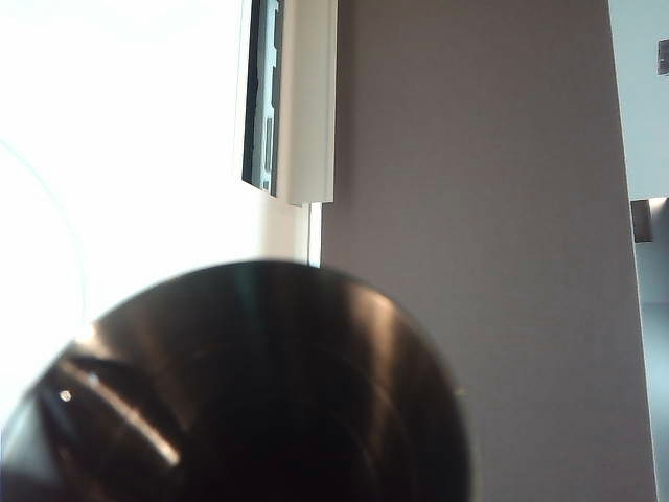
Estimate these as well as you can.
the surface at (623, 28) distance from the surface at (576, 210) = 62 inches
viewer distance to the surface at (623, 28) = 64 inches
foreground pick, the surface at (635, 119) vs the surface at (576, 210) = the surface at (576, 210)
the surface at (593, 143) range from camera = 18 inches
the surface at (438, 38) to the surface at (517, 52) straight line = 4 inches
the surface at (438, 38) camera depth = 21 inches
farther item, the surface at (309, 208) vs the surface at (517, 52) = the surface at (309, 208)
